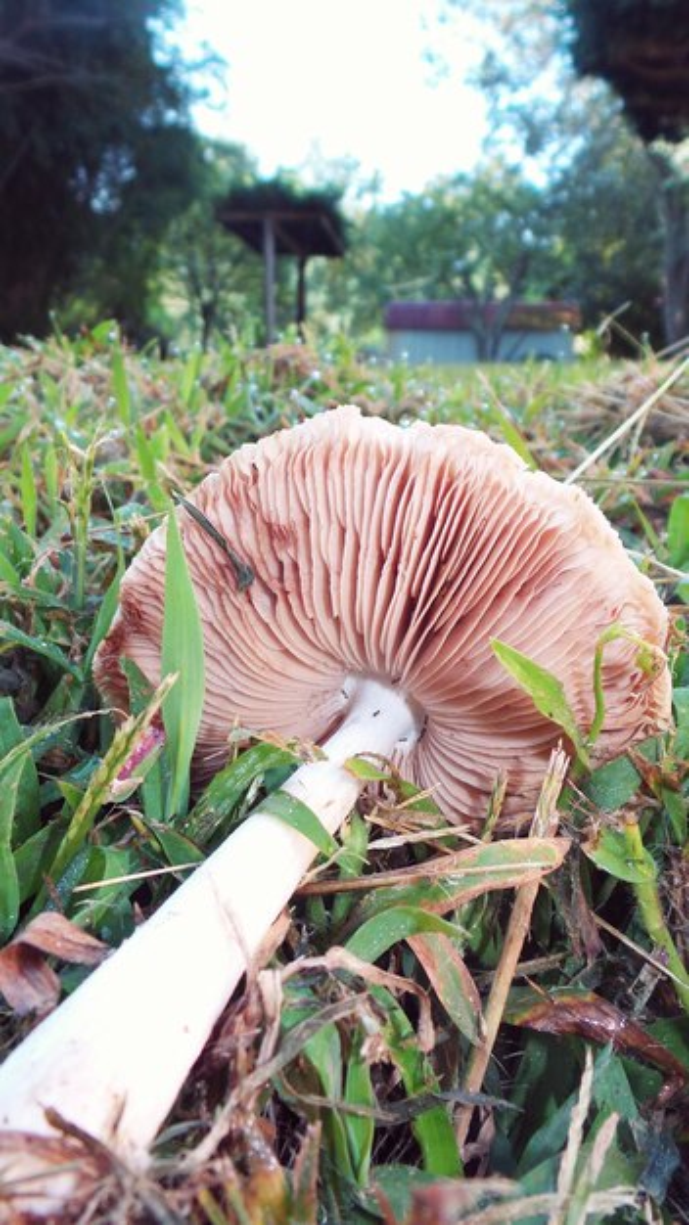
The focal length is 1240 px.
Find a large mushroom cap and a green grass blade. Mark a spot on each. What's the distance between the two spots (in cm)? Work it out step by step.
Large mushroom cap: pixel (402, 599), depth ≈ 20.3 cm
Green grass blade: pixel (181, 666), depth ≈ 20.3 cm
Gap in the image plane ≈ 3.8 cm
Depth gap = 20.3 − 20.3 = 0.0 cm
Total distance = √(gap in the image plane² + depth gap²) = √(3.8² + 0.0²) = 3.8 cm
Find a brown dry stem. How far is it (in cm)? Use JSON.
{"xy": [511, 942], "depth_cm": 20.0}
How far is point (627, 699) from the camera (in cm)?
20.4
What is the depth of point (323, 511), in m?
0.203
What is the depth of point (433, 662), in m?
0.206
